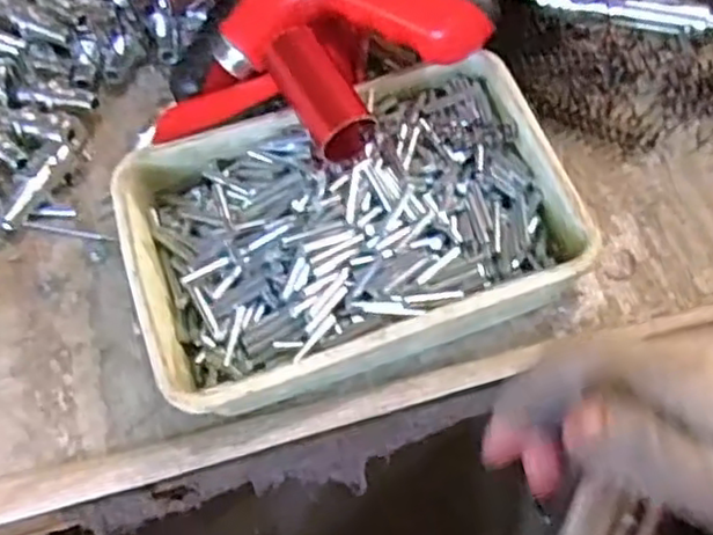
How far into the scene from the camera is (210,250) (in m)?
0.364

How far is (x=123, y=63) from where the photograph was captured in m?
0.467

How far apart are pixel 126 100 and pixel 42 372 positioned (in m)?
0.174

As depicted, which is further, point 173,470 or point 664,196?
point 664,196

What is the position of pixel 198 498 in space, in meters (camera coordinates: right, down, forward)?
(-0.070, 0.102, 0.351)

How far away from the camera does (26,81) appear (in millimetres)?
459

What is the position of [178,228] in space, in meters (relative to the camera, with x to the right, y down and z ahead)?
(-0.085, -0.019, 0.382)

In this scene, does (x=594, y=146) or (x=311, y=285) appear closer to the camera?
(x=311, y=285)

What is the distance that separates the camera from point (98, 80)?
1.517 feet

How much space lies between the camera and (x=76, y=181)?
437mm

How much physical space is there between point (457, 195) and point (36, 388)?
218 mm

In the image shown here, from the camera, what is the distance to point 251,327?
34.9cm

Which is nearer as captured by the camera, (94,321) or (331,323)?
(331,323)

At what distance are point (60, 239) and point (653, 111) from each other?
1.054ft

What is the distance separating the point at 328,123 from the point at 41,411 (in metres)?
0.188

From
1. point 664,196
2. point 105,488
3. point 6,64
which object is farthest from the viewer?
point 6,64

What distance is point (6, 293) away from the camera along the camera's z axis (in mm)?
403

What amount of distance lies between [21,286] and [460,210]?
0.735 ft

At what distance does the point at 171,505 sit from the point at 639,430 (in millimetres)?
212

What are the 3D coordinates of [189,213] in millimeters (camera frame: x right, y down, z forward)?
(-82, -26, 388)

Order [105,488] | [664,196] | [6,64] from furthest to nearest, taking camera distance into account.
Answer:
[6,64] > [664,196] > [105,488]

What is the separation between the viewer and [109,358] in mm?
383

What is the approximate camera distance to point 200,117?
1.341 feet
